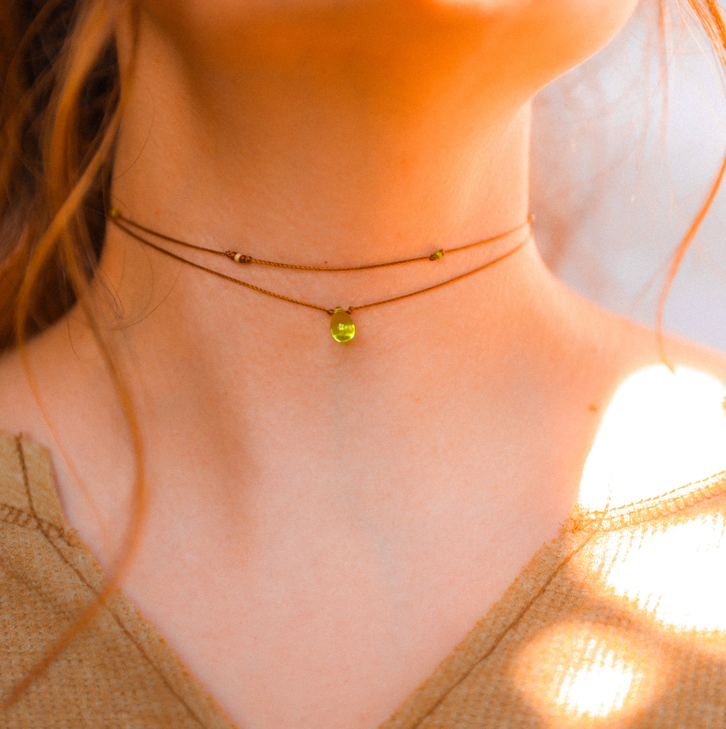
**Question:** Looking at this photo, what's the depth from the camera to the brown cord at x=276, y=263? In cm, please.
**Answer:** Approximately 31.7cm.

